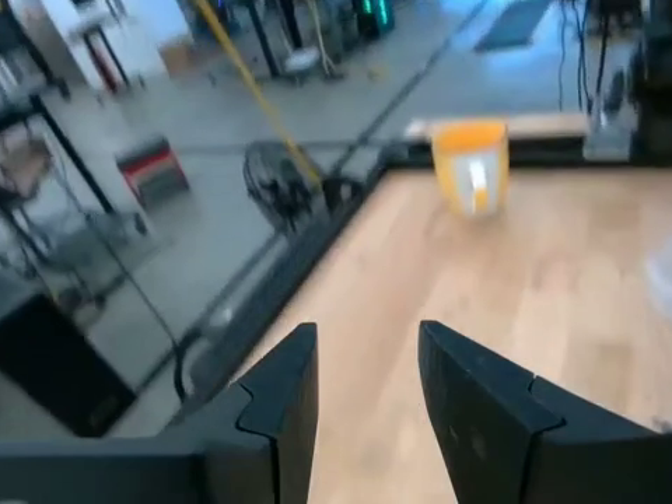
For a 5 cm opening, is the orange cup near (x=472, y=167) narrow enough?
nope
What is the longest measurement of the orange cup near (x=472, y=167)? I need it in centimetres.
I'd put the orange cup near (x=472, y=167) at 11.8 cm.
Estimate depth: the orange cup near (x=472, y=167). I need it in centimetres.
I'd say 50.8 cm.
